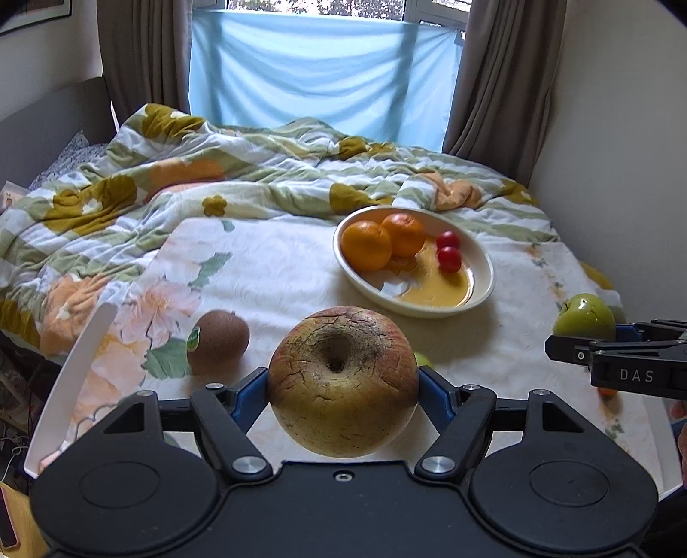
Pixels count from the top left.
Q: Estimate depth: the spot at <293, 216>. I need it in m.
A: About 0.77m.
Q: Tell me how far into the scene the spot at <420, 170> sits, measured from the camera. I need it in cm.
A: About 99cm.
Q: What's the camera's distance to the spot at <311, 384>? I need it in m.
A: About 0.11m.
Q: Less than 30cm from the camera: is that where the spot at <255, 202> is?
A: No.
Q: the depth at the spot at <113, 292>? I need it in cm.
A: About 53cm.
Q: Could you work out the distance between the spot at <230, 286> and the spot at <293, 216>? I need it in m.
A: About 0.48m.
